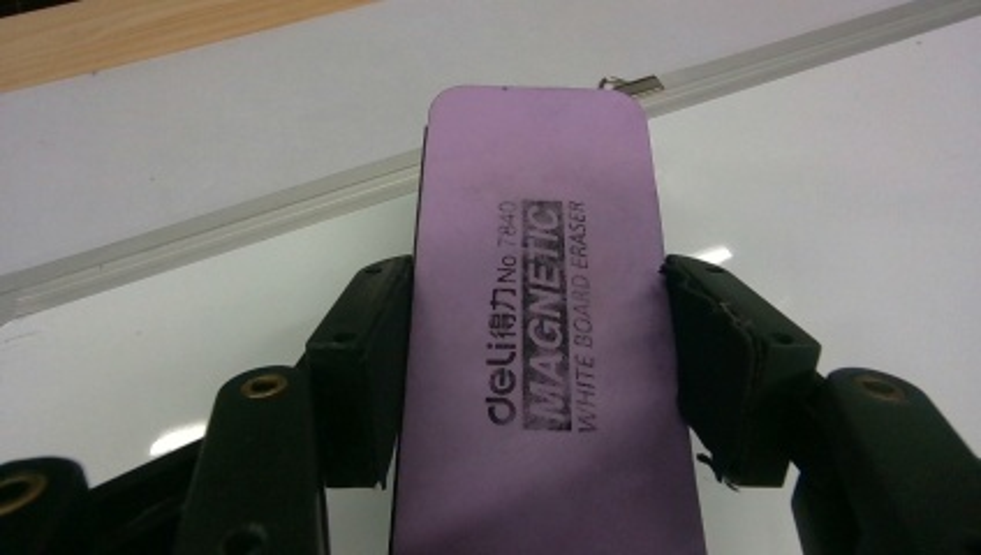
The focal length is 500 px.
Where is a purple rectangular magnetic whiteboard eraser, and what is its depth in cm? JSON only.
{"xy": [547, 470], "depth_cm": 7.7}
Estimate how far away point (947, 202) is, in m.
0.17
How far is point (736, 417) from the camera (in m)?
0.07
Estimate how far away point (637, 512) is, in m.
0.07
